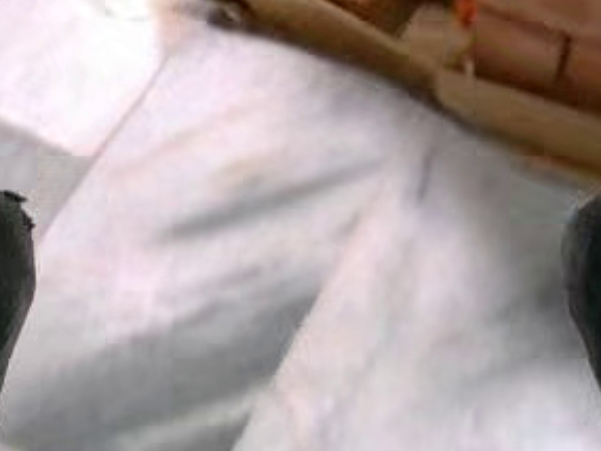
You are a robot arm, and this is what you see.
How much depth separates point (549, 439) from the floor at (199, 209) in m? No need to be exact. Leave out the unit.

0.16

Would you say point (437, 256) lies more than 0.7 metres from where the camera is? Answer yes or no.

yes

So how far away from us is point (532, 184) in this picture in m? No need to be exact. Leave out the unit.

0.88

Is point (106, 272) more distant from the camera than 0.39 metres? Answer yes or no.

yes

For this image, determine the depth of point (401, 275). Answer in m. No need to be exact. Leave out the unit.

0.86

